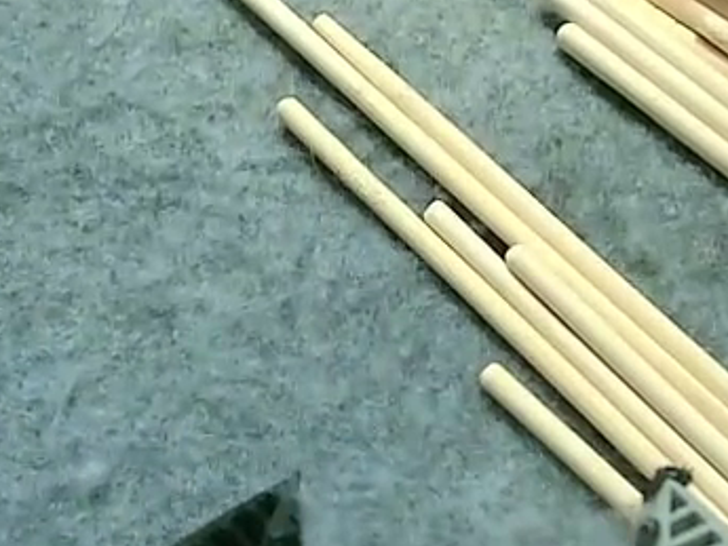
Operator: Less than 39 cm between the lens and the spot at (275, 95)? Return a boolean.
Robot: true
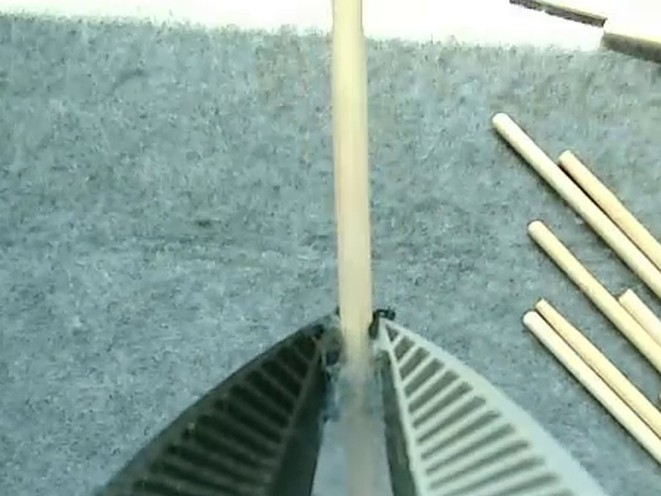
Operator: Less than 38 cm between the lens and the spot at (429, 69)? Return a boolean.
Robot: true
